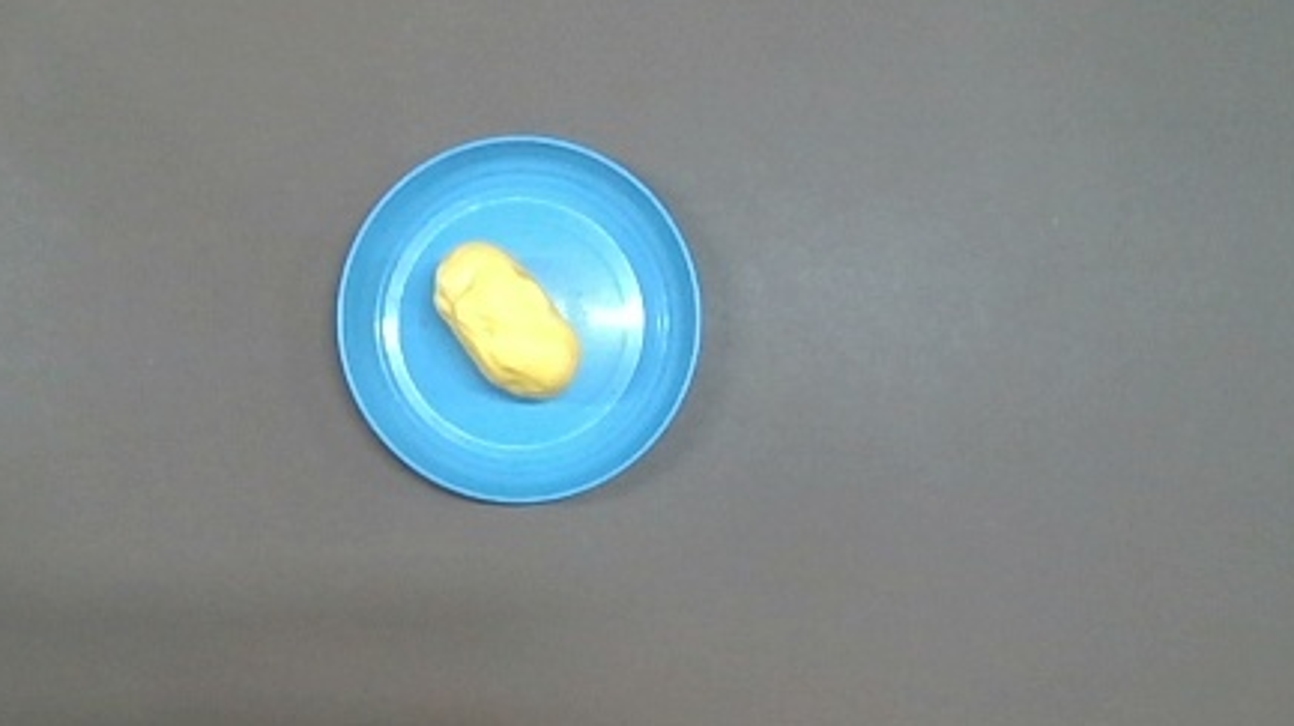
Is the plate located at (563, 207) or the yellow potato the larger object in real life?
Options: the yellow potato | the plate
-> the plate
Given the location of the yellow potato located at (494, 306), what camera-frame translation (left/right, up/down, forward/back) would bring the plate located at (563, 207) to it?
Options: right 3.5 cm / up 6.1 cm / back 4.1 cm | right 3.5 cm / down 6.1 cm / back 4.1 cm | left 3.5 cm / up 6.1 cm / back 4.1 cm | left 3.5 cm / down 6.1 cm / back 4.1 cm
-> left 3.5 cm / down 6.1 cm / back 4.1 cm
